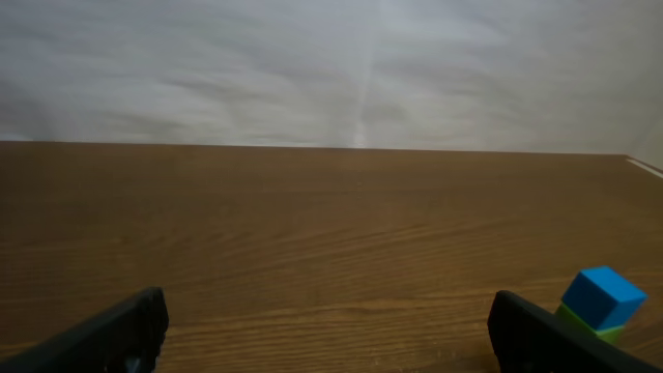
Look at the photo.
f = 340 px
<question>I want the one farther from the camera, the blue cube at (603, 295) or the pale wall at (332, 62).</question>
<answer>The pale wall is deeper.</answer>
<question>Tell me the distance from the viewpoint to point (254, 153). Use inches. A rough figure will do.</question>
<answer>It's about 24 inches away.</answer>
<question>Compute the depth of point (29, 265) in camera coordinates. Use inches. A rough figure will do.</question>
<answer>13 inches, roughly.</answer>
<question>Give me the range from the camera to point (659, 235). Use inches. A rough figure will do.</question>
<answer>Estimated at 21 inches.</answer>
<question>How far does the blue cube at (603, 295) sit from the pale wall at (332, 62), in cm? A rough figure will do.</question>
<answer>My estimate is 49 centimetres.</answer>
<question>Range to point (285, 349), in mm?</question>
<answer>Point (285, 349) sits about 281 millimetres away.</answer>
